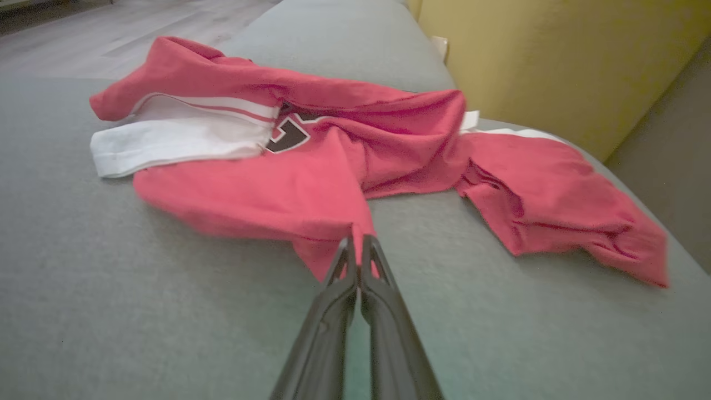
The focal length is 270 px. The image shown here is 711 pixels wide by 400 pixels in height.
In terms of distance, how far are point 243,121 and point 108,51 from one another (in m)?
1.894

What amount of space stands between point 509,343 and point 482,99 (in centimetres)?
54.1

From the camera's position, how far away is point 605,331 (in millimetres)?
184

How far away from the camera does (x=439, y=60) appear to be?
2.283ft

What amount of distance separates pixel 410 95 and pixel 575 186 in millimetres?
149

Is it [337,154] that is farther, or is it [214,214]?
[337,154]

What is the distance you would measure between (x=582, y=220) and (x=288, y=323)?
0.215 m

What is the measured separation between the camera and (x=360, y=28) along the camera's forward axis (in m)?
0.718

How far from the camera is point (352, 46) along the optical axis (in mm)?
611

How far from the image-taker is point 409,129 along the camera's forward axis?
24.8 cm

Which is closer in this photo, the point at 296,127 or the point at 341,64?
the point at 296,127

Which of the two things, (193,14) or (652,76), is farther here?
(193,14)

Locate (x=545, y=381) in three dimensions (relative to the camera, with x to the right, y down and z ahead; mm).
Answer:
(112, 95, 158)

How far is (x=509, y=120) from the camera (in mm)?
530

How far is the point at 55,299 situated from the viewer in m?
0.152

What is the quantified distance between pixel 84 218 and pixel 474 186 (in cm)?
30.8

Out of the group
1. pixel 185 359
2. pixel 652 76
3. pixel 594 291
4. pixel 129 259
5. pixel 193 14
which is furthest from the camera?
pixel 193 14

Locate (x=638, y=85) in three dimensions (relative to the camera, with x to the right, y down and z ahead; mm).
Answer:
(497, -242, 454)

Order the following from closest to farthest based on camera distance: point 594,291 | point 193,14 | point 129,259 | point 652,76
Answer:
1. point 129,259
2. point 594,291
3. point 652,76
4. point 193,14

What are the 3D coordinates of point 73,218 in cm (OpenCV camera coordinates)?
(-20.0, -0.3, 18.6)

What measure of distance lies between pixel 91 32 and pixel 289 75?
236.1 centimetres

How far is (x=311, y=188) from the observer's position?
177mm

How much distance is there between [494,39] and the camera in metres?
0.531
